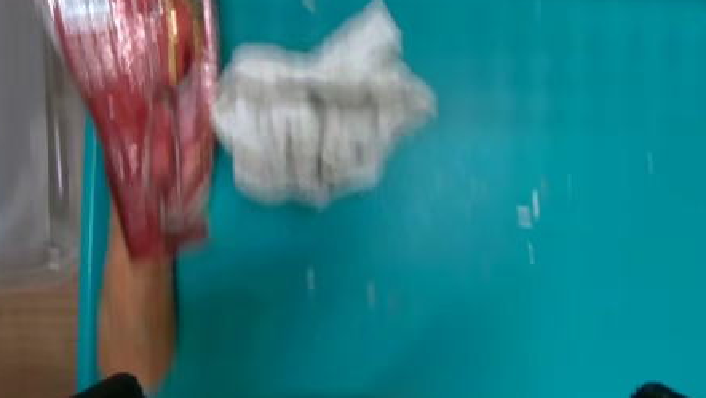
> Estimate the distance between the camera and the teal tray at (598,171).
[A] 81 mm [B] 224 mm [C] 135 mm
B
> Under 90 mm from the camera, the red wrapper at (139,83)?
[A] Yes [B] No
B
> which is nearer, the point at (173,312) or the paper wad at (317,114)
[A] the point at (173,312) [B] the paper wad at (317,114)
B
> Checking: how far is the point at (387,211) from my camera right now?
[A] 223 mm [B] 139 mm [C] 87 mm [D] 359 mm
A
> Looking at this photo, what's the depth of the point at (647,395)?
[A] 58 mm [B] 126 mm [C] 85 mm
C
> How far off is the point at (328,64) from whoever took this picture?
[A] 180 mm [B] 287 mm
A
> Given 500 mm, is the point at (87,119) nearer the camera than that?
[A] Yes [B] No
A
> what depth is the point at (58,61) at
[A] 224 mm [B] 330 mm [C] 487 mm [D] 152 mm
A
